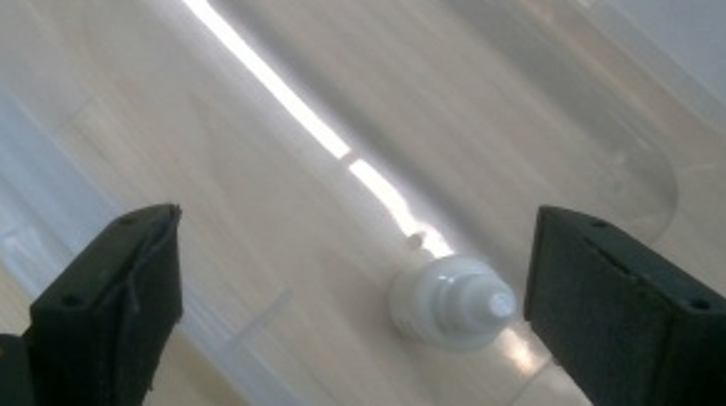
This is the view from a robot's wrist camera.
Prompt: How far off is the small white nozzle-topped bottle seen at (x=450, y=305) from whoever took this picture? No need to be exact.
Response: Estimated at 22 cm.

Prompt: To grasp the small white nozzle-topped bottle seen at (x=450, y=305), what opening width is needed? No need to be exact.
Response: roughly 4 cm

